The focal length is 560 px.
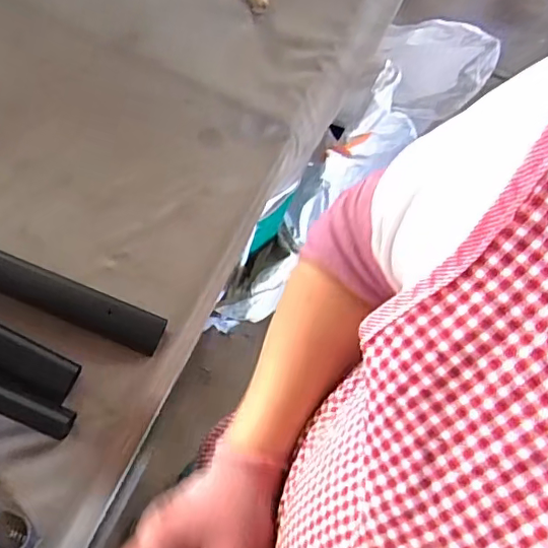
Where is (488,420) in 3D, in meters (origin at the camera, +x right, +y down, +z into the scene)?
(0.073, 0.052, 0.215)

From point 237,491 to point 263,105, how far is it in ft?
1.85

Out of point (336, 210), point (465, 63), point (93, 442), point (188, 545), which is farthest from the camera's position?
point (465, 63)

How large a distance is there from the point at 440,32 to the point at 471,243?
3.263 ft

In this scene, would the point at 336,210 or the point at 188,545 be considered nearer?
the point at 188,545

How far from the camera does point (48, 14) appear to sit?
0.79m

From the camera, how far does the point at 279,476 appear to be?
0.39 m

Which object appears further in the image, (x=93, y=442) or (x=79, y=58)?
(x=79, y=58)

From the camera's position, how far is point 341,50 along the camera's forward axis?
869 millimetres

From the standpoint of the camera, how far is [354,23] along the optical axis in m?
0.90

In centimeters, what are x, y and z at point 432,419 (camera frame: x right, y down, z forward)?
(5.7, 5.5, 22.5)

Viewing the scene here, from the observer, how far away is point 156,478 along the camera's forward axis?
4.194ft

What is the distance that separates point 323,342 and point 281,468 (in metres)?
0.09

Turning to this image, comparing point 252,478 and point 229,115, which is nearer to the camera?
point 252,478

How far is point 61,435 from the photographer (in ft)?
1.81

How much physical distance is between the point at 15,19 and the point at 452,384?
2.669ft

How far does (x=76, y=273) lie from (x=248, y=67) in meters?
0.38

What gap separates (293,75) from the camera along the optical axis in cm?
82.4

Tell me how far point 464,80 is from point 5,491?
1.04m

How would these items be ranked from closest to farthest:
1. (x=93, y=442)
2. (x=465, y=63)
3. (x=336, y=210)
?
(x=336, y=210) → (x=93, y=442) → (x=465, y=63)

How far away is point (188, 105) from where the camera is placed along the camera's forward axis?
76.9 centimetres

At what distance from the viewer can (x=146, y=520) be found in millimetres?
380

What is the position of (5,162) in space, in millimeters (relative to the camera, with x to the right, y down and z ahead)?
(-358, -148, 705)
